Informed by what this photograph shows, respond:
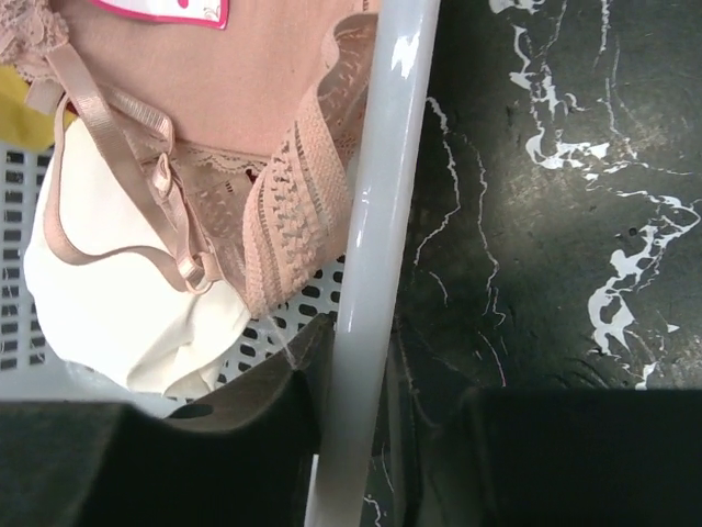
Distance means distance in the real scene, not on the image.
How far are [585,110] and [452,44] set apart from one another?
0.062 m

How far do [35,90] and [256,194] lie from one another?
0.102 m

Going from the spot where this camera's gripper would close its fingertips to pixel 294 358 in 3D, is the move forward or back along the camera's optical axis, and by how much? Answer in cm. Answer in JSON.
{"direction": "back", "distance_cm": 4.6}

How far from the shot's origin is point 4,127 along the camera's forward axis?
0.795ft

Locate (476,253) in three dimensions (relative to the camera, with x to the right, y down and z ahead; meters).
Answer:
(0.055, -0.005, 0.204)

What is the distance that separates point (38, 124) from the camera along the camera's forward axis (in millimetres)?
247

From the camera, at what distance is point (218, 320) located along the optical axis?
18.4 cm

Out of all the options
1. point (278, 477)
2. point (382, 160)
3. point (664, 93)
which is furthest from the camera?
point (664, 93)

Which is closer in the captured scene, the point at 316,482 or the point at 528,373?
the point at 316,482

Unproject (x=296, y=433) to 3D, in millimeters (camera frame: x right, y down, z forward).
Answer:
(-9, 30, 85)

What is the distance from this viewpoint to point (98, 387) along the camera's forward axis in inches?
11.51

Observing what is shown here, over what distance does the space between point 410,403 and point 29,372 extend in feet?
0.947

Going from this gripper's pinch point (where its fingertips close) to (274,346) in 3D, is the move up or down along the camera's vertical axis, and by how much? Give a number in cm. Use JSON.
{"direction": "down", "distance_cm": 2.2}

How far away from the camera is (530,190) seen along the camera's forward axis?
0.633ft

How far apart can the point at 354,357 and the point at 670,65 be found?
0.163m

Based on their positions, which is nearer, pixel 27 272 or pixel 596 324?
pixel 596 324

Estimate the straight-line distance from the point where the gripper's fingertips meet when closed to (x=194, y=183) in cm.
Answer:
7.0

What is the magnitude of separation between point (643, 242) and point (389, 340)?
0.125m

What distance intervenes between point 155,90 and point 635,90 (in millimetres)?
174

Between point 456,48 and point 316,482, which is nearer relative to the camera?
point 316,482

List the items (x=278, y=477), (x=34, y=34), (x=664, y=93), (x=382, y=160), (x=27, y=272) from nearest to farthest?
(x=278, y=477), (x=382, y=160), (x=34, y=34), (x=664, y=93), (x=27, y=272)

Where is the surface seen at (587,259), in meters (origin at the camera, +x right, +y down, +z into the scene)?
(0.096, -0.002, 0.186)

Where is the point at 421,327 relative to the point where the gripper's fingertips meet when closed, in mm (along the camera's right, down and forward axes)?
(30, 10, 67)

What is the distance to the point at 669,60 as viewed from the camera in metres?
0.170

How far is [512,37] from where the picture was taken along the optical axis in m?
0.191

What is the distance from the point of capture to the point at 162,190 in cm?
15.4

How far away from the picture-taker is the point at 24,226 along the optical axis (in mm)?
269
